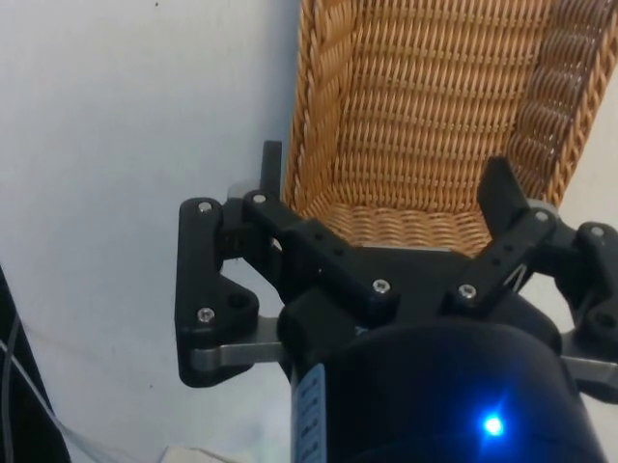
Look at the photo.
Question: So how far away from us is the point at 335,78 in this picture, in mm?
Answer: Roughly 403 millimetres from the viewpoint.

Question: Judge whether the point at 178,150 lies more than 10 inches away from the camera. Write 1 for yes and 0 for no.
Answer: 1

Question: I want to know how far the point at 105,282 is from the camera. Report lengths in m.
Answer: Estimated at 0.565 metres.

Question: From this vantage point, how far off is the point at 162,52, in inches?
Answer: Its depth is about 16.9 inches.

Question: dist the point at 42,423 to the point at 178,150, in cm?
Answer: They're about 43.1 centimetres apart.

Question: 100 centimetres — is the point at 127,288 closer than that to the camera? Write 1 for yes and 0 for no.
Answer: 1

